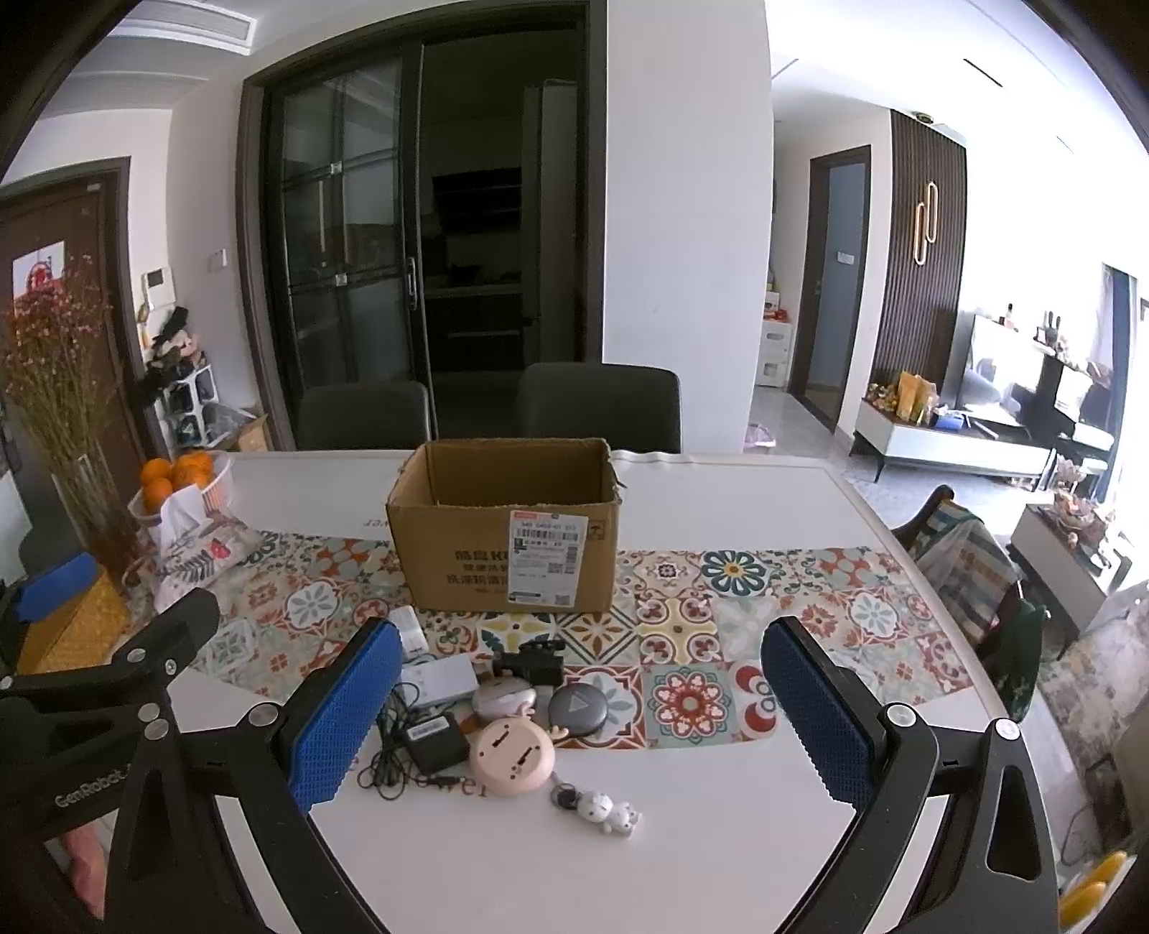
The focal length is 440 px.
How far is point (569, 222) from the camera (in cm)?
148.0
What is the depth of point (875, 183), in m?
1.789
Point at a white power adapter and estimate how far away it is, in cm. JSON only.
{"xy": [444, 679], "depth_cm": 39.9}
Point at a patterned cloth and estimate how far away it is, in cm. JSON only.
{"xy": [672, 657], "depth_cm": 44.7}
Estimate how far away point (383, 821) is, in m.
0.276
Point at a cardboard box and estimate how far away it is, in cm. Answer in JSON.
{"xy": [460, 481], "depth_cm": 56.6}
